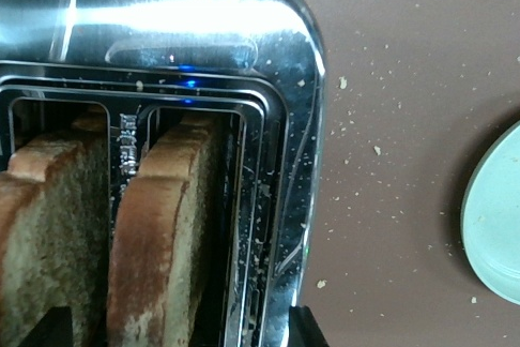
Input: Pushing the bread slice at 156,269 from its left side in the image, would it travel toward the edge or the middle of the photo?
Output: the middle
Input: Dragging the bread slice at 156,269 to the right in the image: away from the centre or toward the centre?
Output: toward the centre
